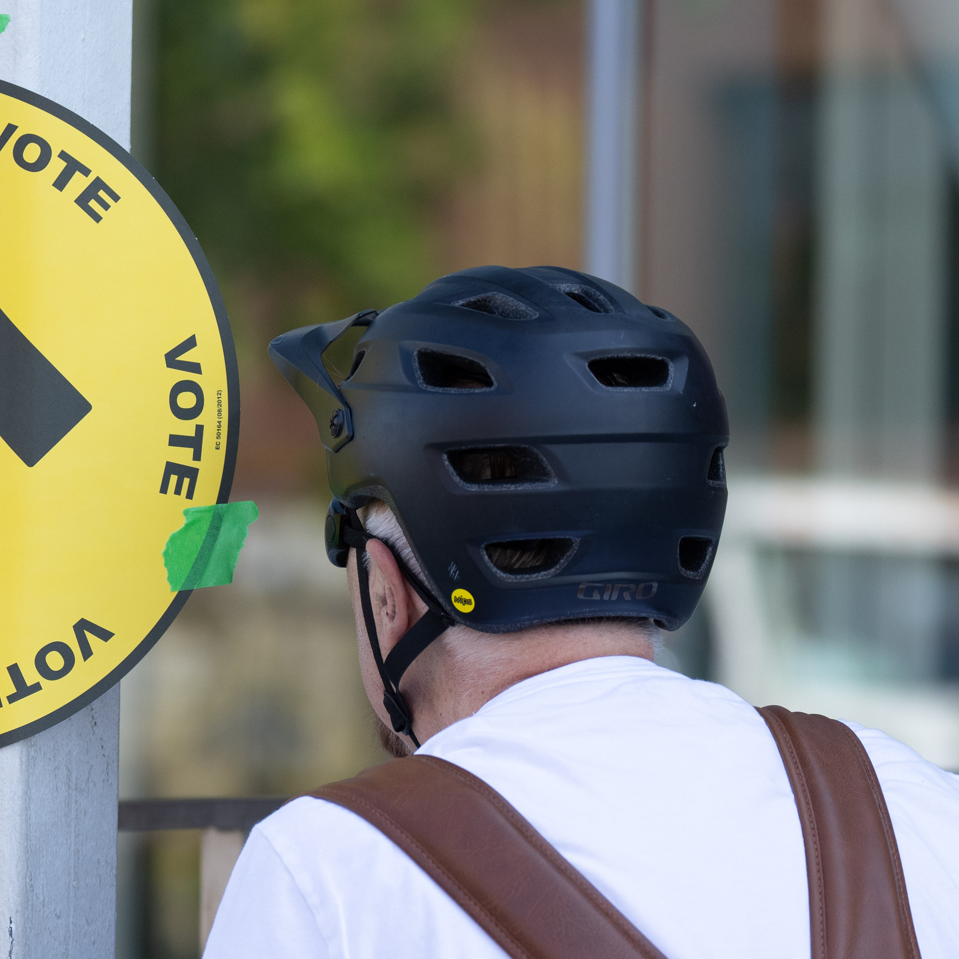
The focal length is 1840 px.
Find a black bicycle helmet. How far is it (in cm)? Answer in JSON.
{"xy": [528, 443], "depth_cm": 102.2}
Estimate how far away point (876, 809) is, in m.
0.925
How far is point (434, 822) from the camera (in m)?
0.885
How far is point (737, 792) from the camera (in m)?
0.911
